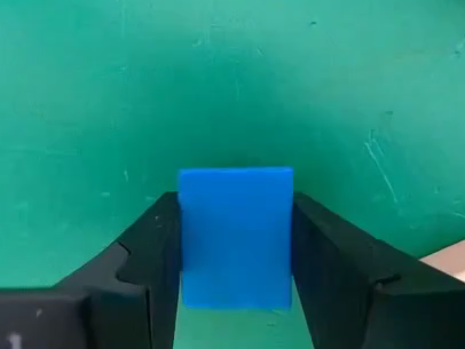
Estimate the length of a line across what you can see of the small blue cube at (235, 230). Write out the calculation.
Real span: about 3.7 cm
Edge pixels: (235, 168), (235, 309)
Apparent span = 309 - 168 = 141 px
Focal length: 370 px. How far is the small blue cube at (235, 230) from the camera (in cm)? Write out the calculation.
Depth = focal length * real span / apparent span = 370 * 3.7 / 141 = 9.7 cm
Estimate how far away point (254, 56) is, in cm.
10.5
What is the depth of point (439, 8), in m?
0.100
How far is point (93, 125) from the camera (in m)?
0.112
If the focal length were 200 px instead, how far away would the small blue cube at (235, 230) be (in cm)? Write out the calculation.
Depth = focal length * real span / apparent span = 200 * 3.7 / 141 = 5.2 cm
